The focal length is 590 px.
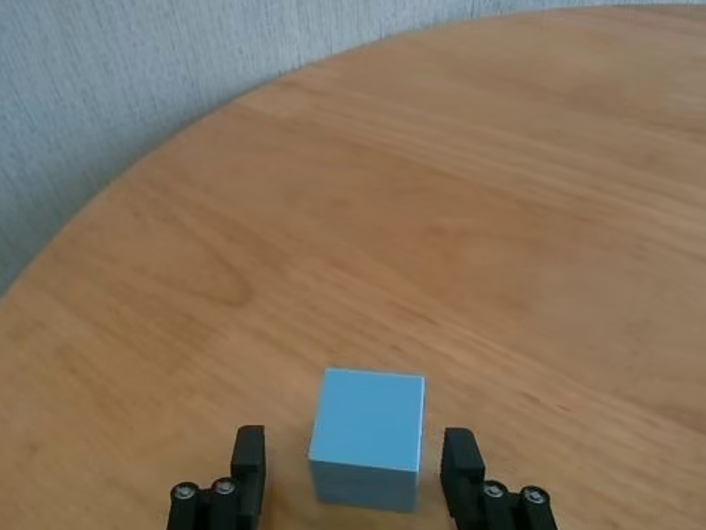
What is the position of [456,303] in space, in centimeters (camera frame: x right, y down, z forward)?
(4.0, 1.5, 22.8)

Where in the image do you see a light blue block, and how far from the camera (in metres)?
[368,436], 0.158 metres

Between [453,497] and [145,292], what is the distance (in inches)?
5.92

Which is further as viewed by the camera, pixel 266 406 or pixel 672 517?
pixel 266 406

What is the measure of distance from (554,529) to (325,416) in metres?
0.064

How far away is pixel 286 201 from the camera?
0.275 m

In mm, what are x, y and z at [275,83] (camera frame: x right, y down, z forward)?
(-45, -106, 348)

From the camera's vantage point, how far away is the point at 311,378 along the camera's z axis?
208mm

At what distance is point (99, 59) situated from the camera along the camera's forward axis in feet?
0.984

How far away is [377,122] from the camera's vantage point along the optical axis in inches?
12.36

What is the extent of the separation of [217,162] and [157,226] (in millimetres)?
51

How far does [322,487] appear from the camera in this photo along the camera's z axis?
0.168 metres

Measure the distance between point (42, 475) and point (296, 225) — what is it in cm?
14.1

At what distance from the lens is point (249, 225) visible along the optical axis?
0.265 meters

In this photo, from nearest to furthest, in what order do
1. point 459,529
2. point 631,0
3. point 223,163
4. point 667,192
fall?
point 459,529, point 667,192, point 223,163, point 631,0

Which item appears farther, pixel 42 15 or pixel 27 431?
pixel 42 15

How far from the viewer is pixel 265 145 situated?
0.306 m

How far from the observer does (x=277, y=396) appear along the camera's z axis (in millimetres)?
203
